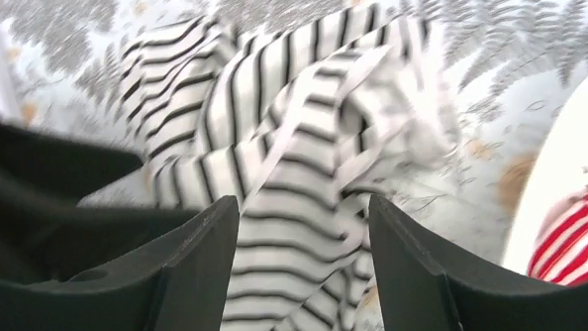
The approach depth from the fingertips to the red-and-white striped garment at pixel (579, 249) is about 2 cm.
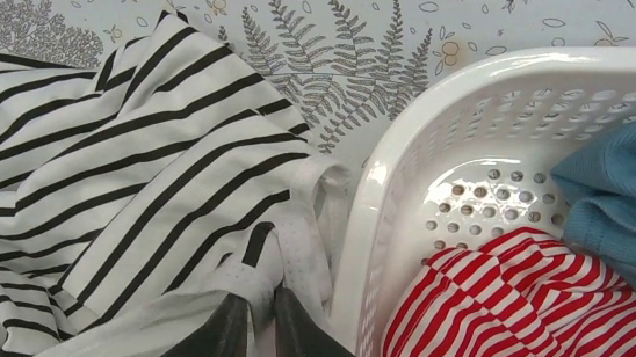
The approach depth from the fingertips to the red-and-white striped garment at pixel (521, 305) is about 4 cm.
